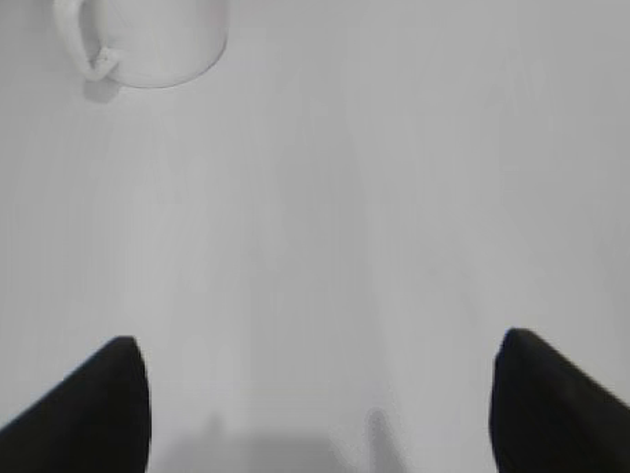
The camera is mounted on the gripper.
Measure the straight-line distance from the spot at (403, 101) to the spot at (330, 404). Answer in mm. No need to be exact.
182 millimeters
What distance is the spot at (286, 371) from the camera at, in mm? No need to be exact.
285 millimeters
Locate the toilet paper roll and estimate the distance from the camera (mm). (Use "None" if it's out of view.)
None
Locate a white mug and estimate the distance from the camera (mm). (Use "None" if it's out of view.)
(149, 10), 342 millimeters
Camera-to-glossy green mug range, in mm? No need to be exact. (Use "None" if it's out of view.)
None
